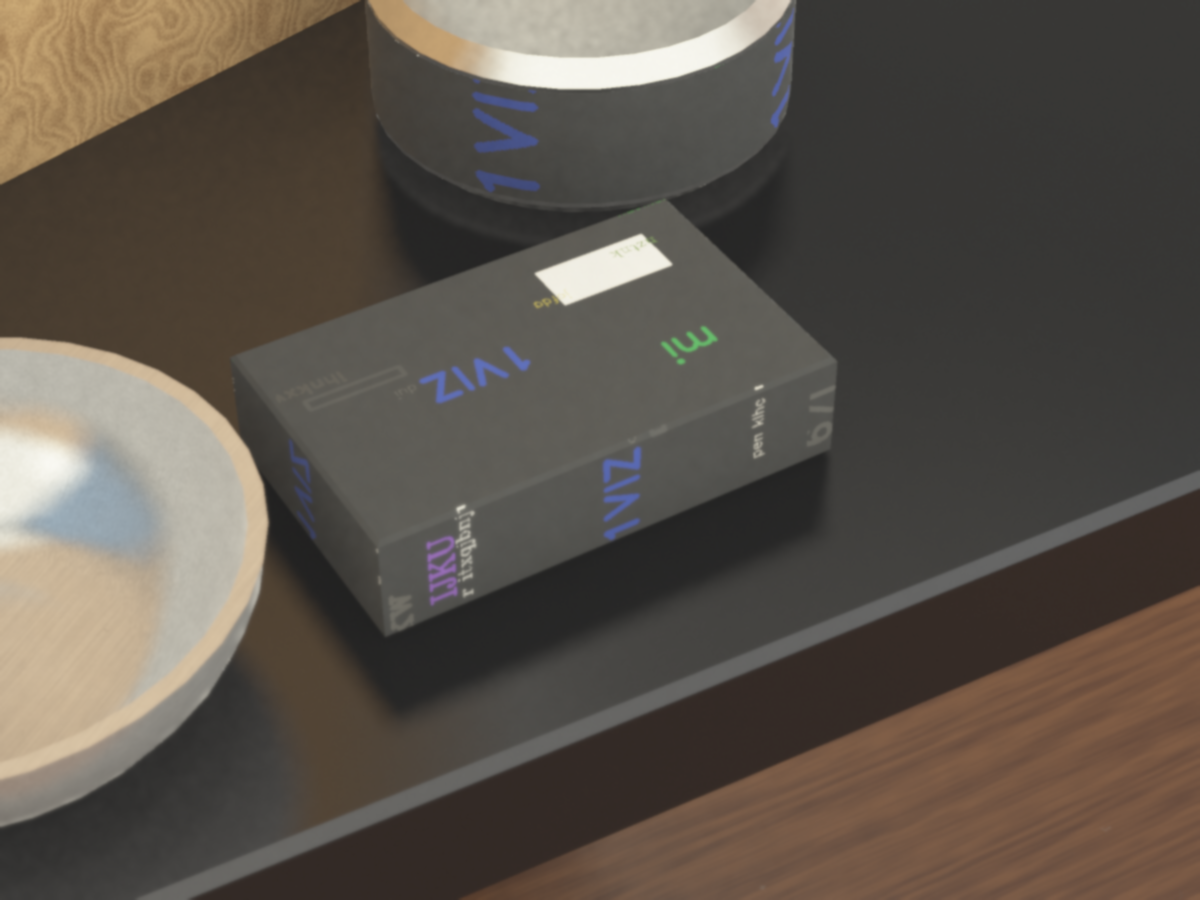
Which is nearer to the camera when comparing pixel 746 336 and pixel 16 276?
pixel 746 336

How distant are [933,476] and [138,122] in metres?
0.184

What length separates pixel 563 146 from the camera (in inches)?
18.50

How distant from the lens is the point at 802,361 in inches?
16.47

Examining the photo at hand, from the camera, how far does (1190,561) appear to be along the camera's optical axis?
1.450 feet

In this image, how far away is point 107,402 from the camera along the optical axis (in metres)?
0.406

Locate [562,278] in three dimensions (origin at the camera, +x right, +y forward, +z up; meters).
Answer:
(-0.007, 0.435, 0.030)

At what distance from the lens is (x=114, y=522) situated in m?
0.407

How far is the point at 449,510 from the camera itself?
391mm

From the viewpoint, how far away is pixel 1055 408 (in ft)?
1.449

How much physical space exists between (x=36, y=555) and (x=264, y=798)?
6.3 cm

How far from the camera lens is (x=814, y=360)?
0.418m

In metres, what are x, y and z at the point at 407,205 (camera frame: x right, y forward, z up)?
(-0.037, 0.487, 0.047)

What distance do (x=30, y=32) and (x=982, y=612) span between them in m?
0.212

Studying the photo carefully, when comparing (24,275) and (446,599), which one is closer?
(446,599)

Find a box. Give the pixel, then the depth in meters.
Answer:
(530, 410), 0.409 meters

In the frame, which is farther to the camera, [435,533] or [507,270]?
[507,270]

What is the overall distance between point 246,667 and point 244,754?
1.8 centimetres
